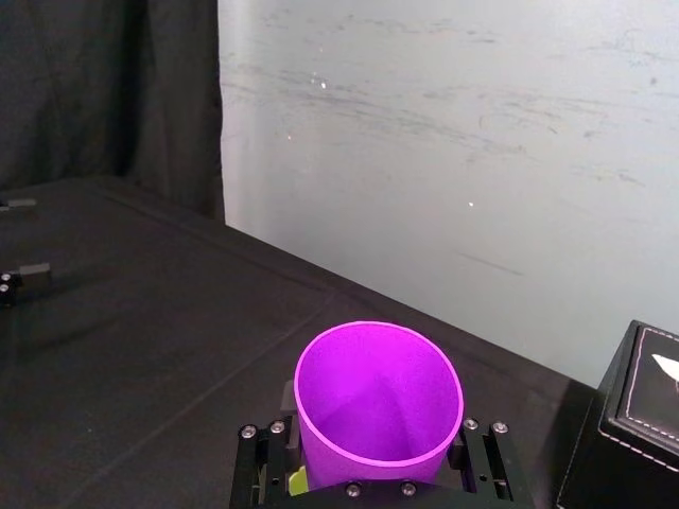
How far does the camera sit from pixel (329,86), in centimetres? roughly 75.2cm
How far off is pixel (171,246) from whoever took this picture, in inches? roughly 22.1in
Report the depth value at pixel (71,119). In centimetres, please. roughly 70.8cm
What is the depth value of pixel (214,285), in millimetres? roughly 491mm
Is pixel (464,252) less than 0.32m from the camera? no
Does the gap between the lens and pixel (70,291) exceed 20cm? yes
